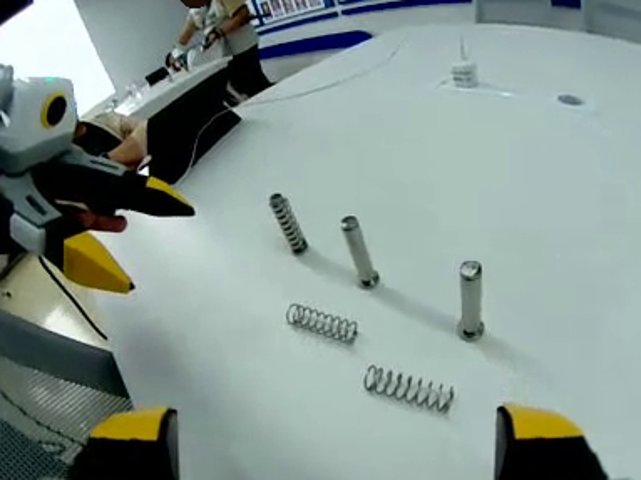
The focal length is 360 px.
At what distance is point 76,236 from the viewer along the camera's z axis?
0.566 feet

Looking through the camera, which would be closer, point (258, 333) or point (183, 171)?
point (258, 333)

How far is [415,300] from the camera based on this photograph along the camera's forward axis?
0.761ft

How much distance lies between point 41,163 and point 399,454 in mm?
305

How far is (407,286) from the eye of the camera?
0.24m

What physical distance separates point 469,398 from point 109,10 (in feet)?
16.03

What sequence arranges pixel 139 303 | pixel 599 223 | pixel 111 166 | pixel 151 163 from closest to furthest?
1. pixel 599 223
2. pixel 111 166
3. pixel 139 303
4. pixel 151 163

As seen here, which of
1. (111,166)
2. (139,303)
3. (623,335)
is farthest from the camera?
(139,303)

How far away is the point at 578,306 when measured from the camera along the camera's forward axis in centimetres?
18.0

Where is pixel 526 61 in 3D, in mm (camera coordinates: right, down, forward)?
(386, -345, 524)

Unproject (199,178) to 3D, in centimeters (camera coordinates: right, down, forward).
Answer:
(-18.9, -9.7, 52.4)

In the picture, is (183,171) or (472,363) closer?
(472,363)

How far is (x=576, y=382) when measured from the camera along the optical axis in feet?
0.48

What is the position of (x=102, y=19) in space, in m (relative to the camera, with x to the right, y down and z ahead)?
(-2.668, -2.669, 3.034)

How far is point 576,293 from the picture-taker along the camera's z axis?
187mm

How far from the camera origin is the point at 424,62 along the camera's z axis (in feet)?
2.11

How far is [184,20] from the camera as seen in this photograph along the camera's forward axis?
3.75 m

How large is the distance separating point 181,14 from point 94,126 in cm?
380.6

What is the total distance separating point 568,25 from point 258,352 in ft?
7.35

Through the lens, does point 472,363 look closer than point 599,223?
Yes

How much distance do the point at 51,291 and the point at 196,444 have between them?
9.367ft

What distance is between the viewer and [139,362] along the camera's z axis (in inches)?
10.60

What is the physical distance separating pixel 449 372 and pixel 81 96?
4.47 m
